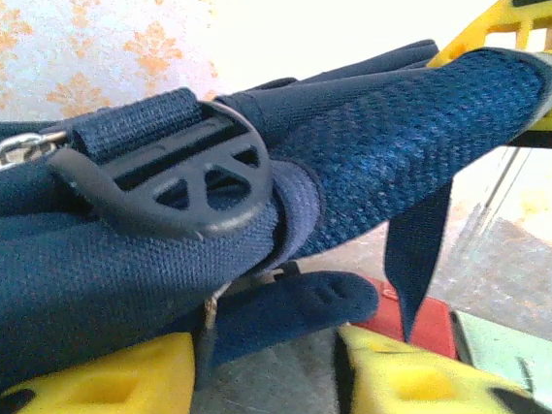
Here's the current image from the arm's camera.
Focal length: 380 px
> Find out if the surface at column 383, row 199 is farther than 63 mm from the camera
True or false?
true
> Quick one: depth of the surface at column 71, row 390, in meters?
0.064 m
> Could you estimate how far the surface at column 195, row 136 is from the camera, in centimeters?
8.0 cm
